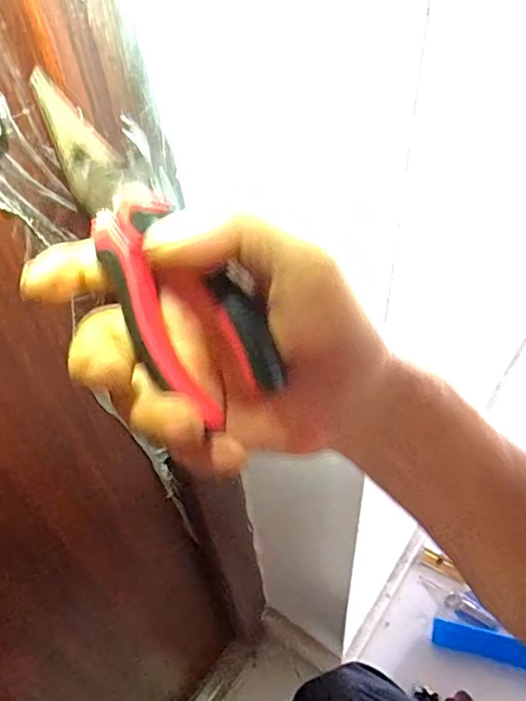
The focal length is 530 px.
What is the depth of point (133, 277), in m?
0.200
